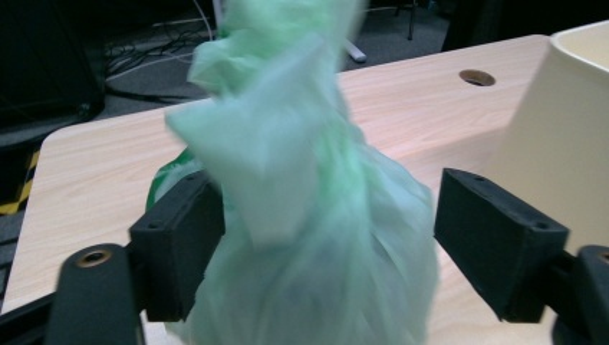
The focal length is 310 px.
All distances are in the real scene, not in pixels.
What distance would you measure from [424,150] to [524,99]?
0.446ft

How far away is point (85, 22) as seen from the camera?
1.45m

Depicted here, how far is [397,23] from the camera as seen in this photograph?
7.502ft

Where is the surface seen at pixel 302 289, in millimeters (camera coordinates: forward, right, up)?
(104, -1, -39)

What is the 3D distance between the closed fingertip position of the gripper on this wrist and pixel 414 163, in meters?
0.23

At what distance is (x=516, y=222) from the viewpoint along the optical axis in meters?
0.07

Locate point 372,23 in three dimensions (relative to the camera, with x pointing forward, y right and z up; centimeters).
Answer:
(227.7, 50.3, 109.4)

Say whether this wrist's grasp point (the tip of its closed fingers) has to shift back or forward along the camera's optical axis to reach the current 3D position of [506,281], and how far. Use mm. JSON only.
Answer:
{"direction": "back", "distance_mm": 42}

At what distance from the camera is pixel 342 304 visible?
103 mm

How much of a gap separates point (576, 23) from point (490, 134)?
1.17 meters

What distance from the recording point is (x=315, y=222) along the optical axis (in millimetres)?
106

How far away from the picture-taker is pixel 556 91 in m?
0.18

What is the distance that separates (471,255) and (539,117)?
16.2cm

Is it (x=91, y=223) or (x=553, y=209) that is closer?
(x=553, y=209)

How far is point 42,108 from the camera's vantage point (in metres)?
1.29

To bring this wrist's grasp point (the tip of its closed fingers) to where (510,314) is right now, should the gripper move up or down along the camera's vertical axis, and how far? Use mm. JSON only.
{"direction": "down", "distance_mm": 26}

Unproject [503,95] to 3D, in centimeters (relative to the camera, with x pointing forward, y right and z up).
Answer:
(42.2, 27.2, 10.6)

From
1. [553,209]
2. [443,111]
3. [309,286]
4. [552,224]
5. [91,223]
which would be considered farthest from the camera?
[443,111]

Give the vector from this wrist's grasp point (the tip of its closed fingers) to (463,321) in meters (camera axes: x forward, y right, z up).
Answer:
(0.097, 0.099, -0.094)

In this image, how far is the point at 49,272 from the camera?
0.754 feet

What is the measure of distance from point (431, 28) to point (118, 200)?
2.49 metres

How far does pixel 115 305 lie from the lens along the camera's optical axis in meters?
0.05

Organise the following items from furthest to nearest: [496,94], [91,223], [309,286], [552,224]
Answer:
[496,94] → [91,223] → [309,286] → [552,224]

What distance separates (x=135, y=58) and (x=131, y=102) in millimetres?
485

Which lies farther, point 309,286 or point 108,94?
point 108,94

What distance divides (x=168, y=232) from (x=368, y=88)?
1.313ft

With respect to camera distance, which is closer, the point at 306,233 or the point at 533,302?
the point at 533,302
